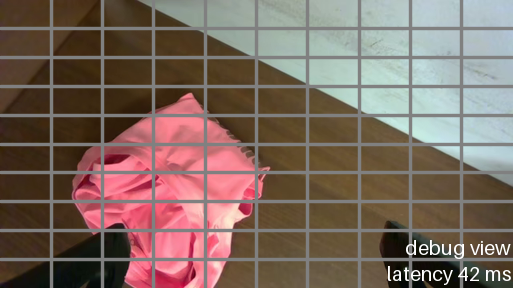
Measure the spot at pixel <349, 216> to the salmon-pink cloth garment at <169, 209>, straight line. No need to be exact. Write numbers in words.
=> Ten inches
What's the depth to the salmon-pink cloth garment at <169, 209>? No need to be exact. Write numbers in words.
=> Thirteen inches
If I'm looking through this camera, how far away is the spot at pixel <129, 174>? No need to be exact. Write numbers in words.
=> Twelve inches
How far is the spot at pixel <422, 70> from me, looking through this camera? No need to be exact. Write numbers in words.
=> Twelve inches
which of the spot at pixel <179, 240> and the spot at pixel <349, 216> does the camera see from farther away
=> The spot at pixel <349, 216>
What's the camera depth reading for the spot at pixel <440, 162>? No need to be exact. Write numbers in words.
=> Seventeen inches
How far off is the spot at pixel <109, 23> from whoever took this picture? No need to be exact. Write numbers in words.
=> Sixteen inches
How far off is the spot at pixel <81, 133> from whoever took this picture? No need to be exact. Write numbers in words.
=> Fifteen inches
